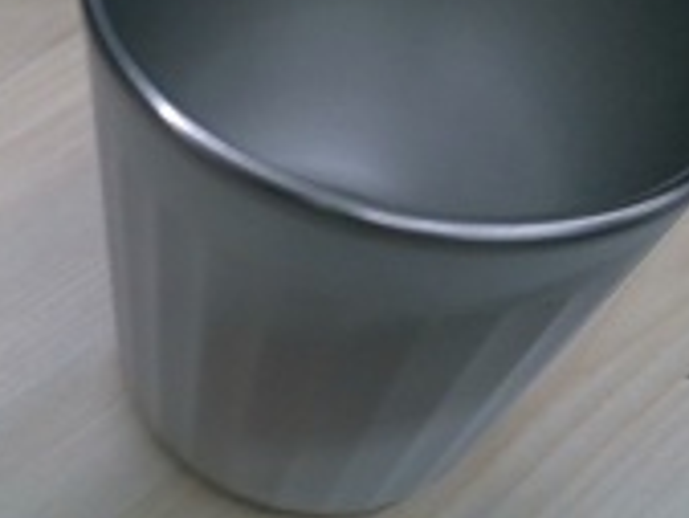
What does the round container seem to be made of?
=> Shiny grey metal
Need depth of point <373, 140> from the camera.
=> It's 18.4 cm away.
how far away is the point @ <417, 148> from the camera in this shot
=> The point @ <417, 148> sits about 18.1 cm away.
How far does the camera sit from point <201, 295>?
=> Somewhere near 11.4 cm.
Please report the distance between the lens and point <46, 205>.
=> 20.2 cm or so.
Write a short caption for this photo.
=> Open round container on a pale surface
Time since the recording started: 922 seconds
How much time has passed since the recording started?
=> 922 seconds
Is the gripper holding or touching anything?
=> No gripper can be seen in the photo, so there is no sign of it holding or touching anything.
